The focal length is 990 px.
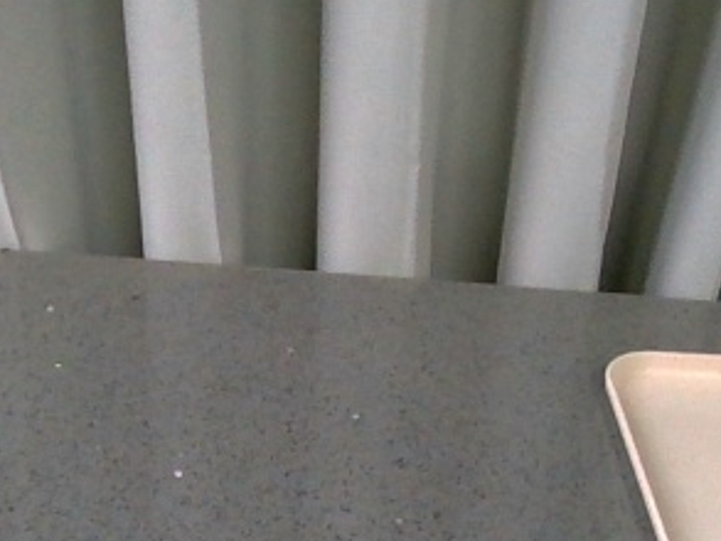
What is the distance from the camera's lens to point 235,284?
69.5cm

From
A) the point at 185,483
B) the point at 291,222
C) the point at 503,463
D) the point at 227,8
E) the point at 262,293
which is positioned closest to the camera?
the point at 185,483

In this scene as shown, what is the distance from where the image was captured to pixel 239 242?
0.72 meters

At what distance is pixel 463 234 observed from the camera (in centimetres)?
73.1

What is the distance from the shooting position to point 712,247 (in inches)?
27.15

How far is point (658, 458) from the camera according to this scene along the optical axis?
1.736 feet

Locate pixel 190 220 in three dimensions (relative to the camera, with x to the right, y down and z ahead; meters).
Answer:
(-0.122, -0.035, 0.704)

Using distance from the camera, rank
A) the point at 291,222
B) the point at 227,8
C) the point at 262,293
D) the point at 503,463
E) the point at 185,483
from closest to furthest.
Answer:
the point at 185,483 → the point at 503,463 → the point at 227,8 → the point at 262,293 → the point at 291,222

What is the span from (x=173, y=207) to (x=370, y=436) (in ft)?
0.84

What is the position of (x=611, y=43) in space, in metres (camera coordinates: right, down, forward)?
(0.150, -0.136, 0.623)

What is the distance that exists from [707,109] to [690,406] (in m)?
0.19

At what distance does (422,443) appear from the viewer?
53.0 centimetres

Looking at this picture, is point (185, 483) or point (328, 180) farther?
point (328, 180)

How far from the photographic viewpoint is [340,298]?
2.244ft

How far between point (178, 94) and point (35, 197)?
0.14 m

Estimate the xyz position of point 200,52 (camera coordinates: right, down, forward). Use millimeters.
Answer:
(-101, -136, 629)

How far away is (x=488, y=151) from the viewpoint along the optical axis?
0.70m

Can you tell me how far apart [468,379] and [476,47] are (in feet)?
0.73

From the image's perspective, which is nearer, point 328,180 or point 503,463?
point 503,463

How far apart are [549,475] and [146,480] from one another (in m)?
0.21

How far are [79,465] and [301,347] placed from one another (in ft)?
0.56

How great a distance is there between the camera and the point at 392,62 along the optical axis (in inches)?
25.03

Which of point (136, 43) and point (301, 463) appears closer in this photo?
point (301, 463)
